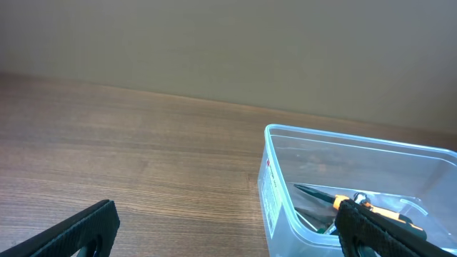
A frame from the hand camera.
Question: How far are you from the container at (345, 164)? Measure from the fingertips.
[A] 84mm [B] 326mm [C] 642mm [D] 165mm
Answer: B

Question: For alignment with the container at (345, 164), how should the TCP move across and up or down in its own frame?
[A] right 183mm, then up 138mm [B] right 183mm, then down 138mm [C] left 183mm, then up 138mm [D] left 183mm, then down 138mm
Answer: B

